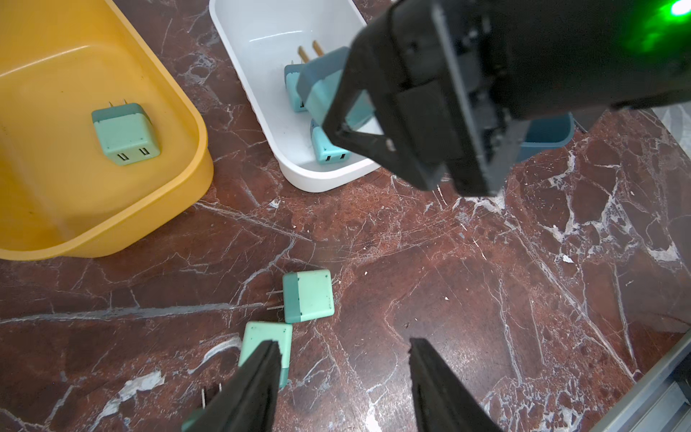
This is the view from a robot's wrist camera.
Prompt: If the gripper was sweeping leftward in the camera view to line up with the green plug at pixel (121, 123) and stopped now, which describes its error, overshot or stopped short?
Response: stopped short

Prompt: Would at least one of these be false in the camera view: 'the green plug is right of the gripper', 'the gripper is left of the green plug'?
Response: yes

